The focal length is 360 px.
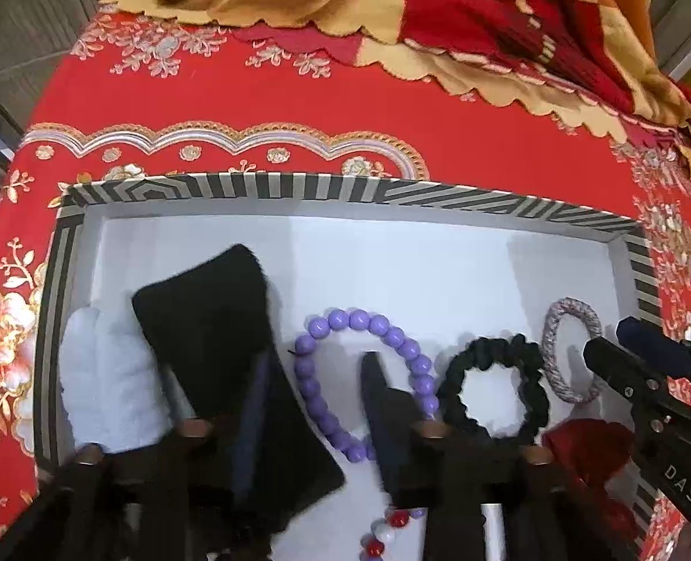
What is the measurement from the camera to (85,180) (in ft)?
0.54

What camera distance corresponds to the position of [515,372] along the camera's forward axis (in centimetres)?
17.1

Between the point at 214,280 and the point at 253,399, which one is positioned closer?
the point at 253,399

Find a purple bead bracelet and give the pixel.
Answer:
(350, 318)

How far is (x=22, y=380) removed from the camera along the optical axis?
0.416 feet

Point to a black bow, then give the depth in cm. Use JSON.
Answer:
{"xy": [211, 317], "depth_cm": 12.0}

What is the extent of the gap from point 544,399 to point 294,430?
0.420 feet

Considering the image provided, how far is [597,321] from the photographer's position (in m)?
0.18

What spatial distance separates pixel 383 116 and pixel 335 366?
150 millimetres

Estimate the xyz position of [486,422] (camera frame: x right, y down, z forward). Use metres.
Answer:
(0.073, 0.072, 0.162)

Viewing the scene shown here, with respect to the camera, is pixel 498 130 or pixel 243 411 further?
pixel 498 130

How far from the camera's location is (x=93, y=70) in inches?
7.04

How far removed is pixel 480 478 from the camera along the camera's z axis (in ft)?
0.21

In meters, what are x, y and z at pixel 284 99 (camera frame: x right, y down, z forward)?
(-0.035, -0.111, 0.197)

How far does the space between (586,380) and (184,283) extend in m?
0.22

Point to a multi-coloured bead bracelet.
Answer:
(382, 549)

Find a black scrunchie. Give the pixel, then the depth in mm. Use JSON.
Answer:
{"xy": [489, 349], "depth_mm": 163}

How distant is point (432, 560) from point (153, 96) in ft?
0.85

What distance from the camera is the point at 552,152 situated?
0.23 m

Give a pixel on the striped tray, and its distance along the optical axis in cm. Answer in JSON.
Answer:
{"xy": [315, 188], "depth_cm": 14.9}

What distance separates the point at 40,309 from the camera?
0.356ft

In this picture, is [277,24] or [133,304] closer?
[133,304]
